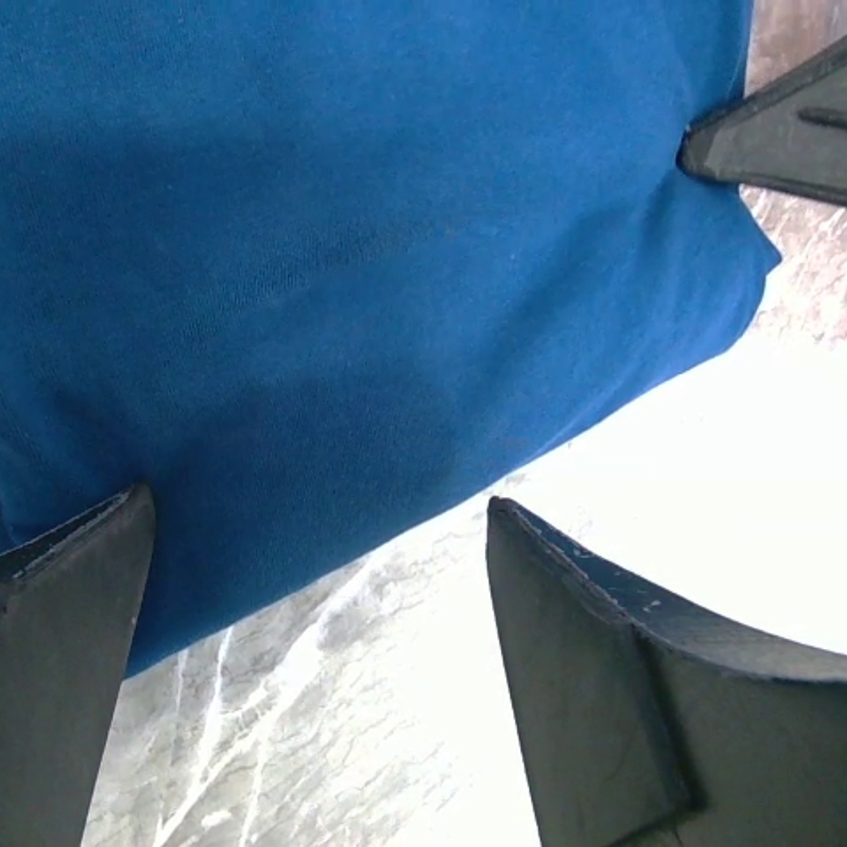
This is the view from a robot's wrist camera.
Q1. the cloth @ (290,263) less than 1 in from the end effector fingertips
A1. no

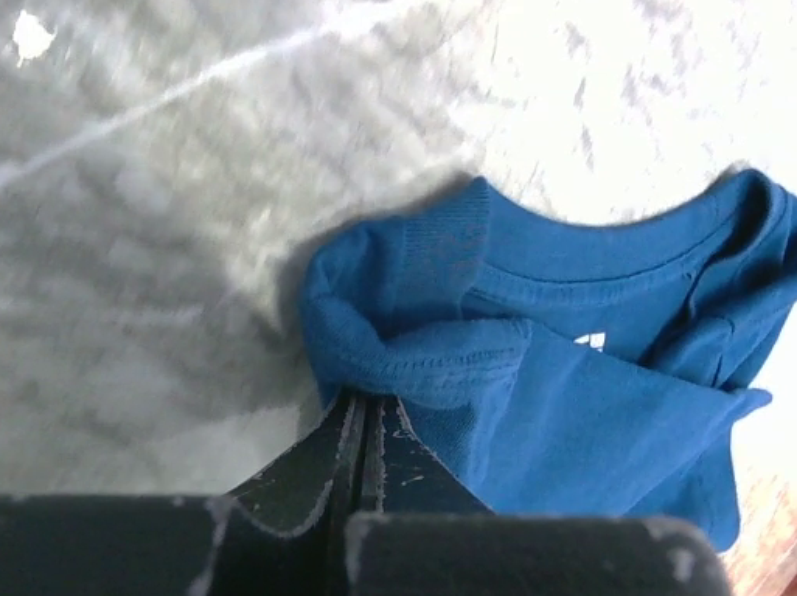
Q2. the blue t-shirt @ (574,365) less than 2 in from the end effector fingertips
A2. no

